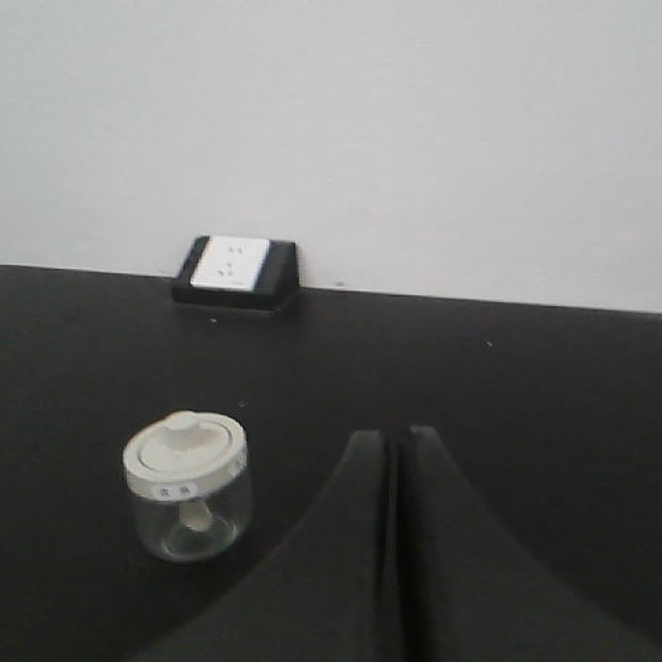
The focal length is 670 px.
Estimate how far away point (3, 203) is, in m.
1.019
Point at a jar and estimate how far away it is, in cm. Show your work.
Position in the image: (186, 462)
Opposite edges: (179, 413), (200, 559)
Apparent size = sqrt((200 - 179)^2 + (559 - 413)^2) = 148 px
Real size: about 10.3 cm
Distance = focal length * real size / apparent size = 670 * 10.3 / 148 = 46.6 cm
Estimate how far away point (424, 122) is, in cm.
81.3
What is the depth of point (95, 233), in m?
1.002
